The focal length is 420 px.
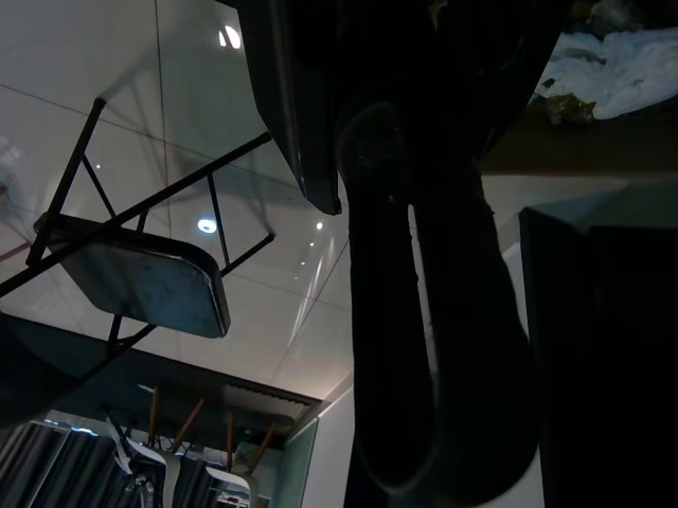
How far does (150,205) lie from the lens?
2.790 feet

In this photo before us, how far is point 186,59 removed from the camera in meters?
0.881

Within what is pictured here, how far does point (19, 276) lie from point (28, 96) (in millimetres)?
550

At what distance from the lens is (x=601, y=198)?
3.250 ft

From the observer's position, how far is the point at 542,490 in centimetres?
74.1

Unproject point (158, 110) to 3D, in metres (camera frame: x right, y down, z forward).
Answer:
(-0.432, -0.360, 0.997)

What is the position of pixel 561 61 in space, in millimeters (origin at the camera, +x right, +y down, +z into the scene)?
(338, -304, 634)

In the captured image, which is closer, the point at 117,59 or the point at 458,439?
the point at 458,439

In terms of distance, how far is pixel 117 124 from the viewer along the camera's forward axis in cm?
105.2

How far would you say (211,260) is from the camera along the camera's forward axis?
0.862 meters

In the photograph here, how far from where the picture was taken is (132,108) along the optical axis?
1.004 m

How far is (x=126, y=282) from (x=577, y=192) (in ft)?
3.488

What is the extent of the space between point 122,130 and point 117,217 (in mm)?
369

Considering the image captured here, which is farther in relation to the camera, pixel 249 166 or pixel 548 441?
pixel 249 166

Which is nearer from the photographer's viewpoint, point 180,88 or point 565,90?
point 565,90

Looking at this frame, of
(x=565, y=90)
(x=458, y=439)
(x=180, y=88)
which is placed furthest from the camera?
(x=180, y=88)

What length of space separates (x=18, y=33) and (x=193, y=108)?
0.376 meters

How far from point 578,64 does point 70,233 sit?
3.102 feet

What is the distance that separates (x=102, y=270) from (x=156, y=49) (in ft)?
1.588

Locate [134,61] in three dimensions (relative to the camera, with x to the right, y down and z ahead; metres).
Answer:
(-0.444, -0.432, 0.902)

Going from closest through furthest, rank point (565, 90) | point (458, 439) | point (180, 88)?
point (458, 439), point (565, 90), point (180, 88)

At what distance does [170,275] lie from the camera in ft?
2.863

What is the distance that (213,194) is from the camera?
98.9 cm
